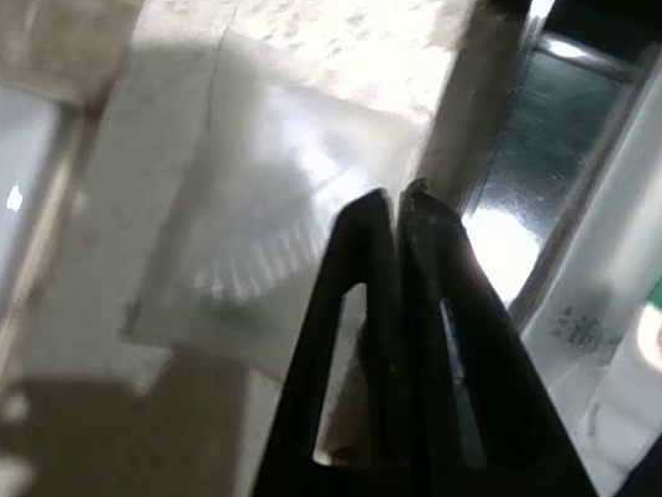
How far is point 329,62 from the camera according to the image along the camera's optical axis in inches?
10.42

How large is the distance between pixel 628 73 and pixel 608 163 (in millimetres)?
28

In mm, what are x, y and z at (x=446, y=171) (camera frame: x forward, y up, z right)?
(256, 25, 37)

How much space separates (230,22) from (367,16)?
46mm

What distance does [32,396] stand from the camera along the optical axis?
0.842ft

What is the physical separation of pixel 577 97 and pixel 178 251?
0.13m

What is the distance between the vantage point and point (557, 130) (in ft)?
0.79

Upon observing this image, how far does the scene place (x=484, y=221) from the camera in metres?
0.24

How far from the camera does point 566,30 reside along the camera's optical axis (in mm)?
238

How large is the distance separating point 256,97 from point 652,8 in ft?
0.41

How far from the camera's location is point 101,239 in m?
0.26

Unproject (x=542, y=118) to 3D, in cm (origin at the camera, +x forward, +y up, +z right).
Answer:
(24.2, 3.9, 6.4)

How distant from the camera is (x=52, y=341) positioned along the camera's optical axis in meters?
0.26

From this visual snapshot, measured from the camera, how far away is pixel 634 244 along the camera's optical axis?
0.23 meters

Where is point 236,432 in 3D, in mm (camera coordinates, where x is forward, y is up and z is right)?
(256, -59, -30)

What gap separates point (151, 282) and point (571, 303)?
0.428 feet

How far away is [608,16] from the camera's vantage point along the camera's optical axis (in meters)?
0.24
